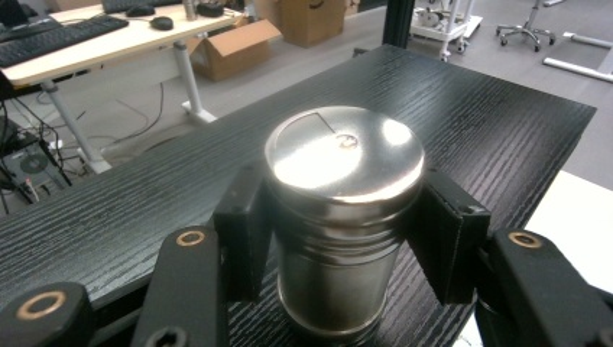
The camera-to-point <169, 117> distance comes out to 187.0 cm.
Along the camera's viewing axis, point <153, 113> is 190.7 cm out.
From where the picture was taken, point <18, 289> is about 13.6 cm away.
